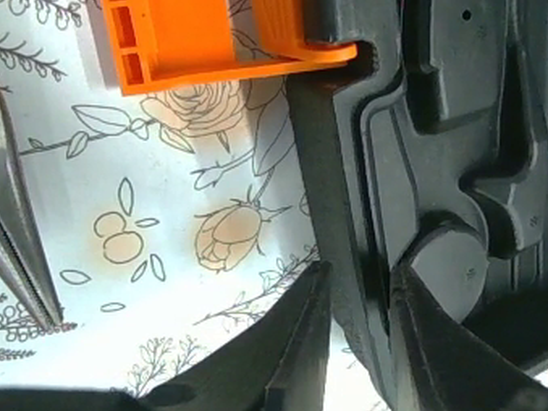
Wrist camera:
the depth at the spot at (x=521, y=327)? 20.0 cm
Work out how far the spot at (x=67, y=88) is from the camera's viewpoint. 13.5 cm
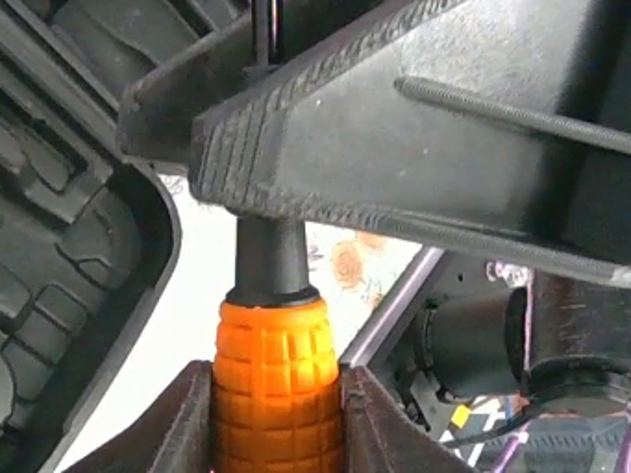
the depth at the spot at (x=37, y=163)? 26.4 cm
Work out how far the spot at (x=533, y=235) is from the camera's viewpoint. 13.6 cm
